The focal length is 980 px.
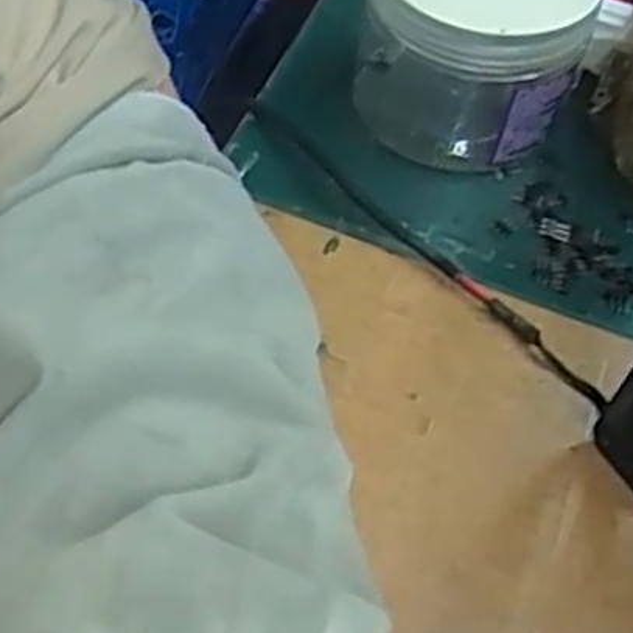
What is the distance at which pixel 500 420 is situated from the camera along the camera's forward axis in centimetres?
33.3

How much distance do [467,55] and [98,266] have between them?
0.18 meters

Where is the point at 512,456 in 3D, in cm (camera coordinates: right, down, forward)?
(6.1, 4.4, 32.5)

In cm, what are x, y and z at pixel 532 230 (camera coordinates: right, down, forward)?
(8.0, -3.3, 38.1)

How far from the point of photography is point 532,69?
354mm

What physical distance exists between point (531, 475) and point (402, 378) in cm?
5.1

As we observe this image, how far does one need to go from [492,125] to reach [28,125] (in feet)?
0.70

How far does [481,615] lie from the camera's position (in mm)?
294

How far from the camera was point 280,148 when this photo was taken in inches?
15.27

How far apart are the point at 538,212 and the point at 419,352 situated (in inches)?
3.30

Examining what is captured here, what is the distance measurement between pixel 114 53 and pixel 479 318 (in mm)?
159

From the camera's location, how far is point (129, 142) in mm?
264

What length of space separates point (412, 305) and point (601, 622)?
117 mm

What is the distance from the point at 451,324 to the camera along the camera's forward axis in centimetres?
35.0

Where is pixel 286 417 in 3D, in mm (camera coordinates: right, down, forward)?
(-7, 24, 233)

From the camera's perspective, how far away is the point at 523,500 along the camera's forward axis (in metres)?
0.32

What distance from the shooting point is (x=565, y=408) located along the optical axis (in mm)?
338

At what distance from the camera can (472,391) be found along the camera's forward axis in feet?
1.11
